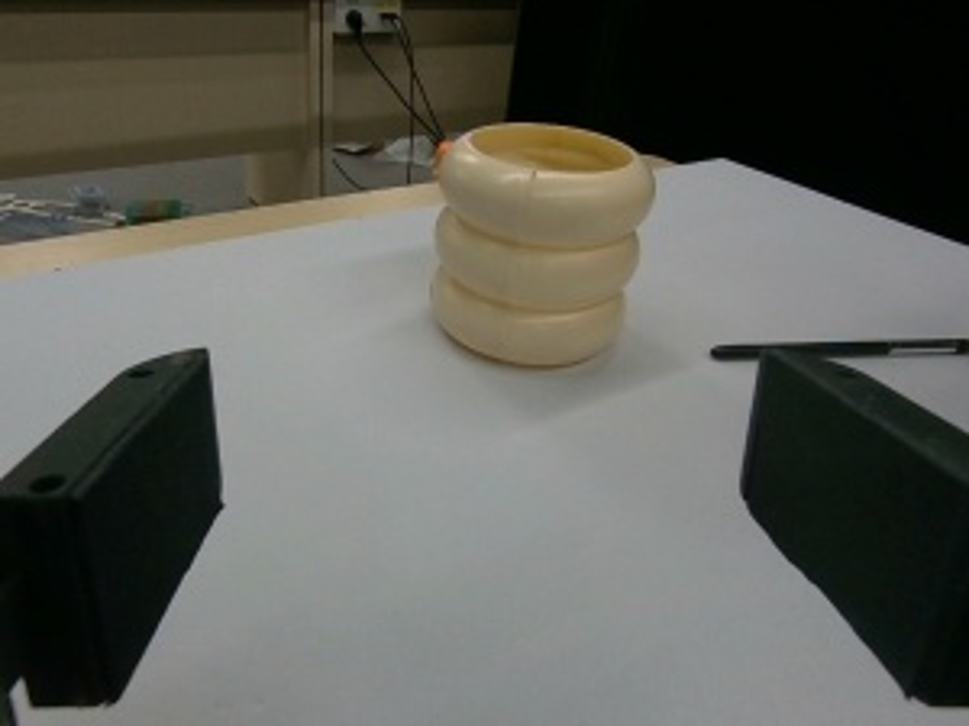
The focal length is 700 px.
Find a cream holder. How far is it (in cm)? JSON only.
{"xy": [547, 185], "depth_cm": 29.3}
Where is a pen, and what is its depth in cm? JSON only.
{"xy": [870, 346], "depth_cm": 37.5}
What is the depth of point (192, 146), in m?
1.576
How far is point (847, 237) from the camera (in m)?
0.527
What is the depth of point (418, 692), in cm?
19.8
